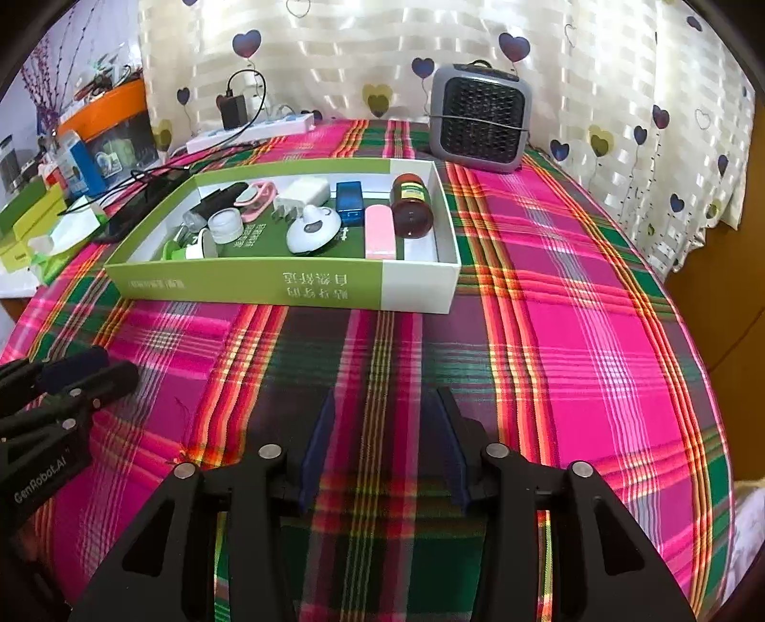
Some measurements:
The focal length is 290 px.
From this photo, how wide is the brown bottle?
2.5 centimeters

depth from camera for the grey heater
24.7 centimeters

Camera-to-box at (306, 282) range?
14.4 centimeters

